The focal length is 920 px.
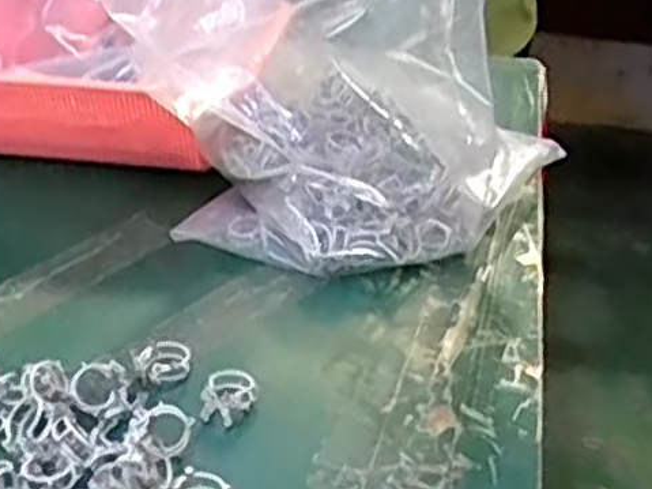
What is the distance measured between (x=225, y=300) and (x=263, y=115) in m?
0.112

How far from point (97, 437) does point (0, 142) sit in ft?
1.015

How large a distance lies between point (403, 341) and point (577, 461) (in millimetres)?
972

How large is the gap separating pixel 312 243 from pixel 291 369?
0.095 metres

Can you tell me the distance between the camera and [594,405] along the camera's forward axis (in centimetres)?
150.6

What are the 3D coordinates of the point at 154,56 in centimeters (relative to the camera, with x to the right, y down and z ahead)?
(-10.1, -11.0, 53.4)

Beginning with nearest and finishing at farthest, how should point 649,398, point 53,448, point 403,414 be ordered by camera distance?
1. point 53,448
2. point 403,414
3. point 649,398

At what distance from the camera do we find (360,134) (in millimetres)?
591

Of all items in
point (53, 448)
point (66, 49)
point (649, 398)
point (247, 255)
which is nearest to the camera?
point (53, 448)

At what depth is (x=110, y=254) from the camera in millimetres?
588

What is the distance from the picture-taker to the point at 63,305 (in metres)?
0.544

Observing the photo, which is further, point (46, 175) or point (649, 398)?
point (649, 398)

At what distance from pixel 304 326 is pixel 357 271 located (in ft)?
0.196

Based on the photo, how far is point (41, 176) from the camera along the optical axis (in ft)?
2.213

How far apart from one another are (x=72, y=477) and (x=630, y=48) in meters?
1.878

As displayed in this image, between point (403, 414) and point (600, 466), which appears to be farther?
point (600, 466)

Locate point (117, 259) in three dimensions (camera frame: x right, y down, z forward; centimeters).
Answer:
(-13.2, 1.0, 58.0)

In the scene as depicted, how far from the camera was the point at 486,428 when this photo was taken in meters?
0.463

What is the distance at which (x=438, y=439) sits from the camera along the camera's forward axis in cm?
45.5

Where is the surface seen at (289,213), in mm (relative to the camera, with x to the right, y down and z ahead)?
(-22, -19, 559)

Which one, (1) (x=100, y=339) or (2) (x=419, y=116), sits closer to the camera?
(1) (x=100, y=339)

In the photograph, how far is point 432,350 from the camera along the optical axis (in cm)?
51.1

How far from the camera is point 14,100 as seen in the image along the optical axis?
0.640m
